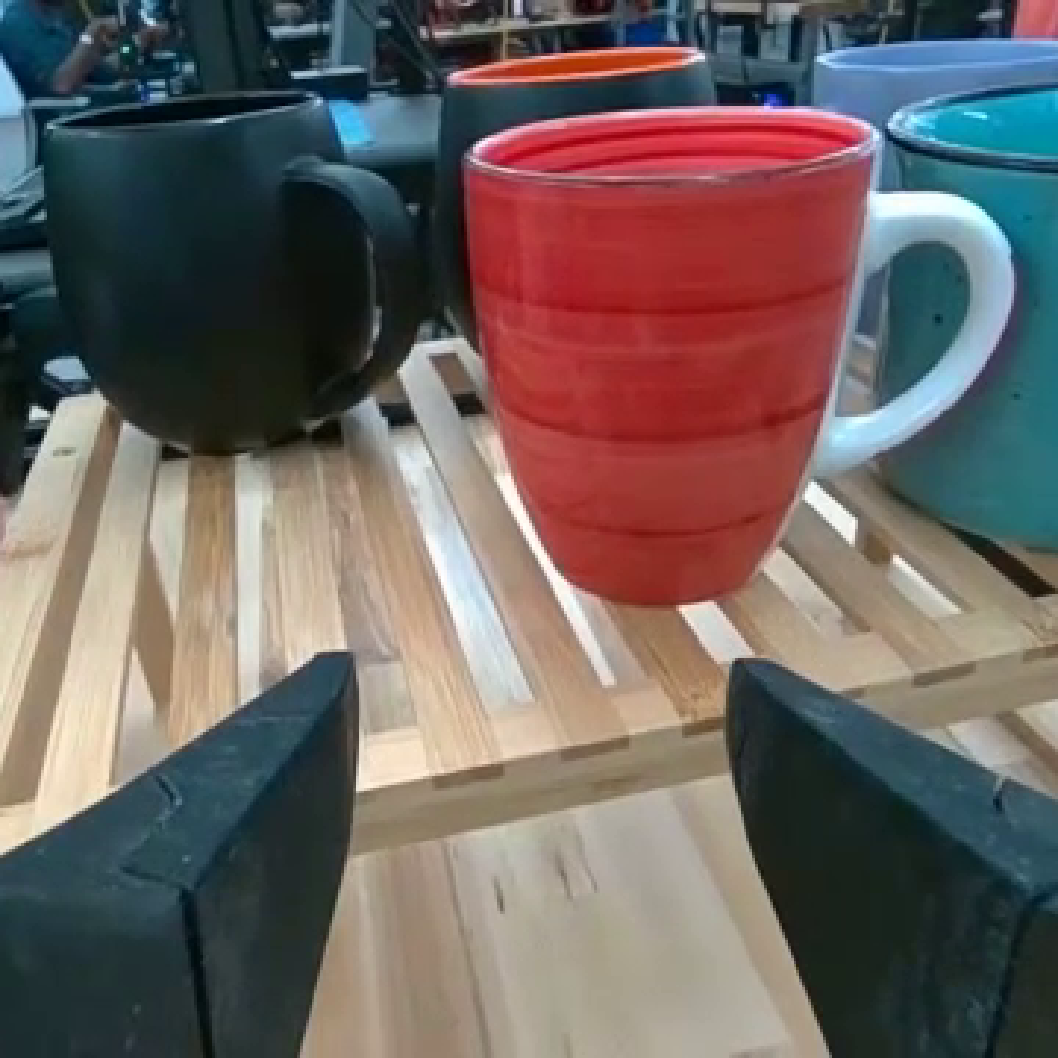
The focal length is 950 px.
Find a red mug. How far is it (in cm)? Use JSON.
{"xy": [671, 354], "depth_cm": 19.3}
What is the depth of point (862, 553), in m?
0.266
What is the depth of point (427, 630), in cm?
25.2
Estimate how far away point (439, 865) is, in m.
0.416
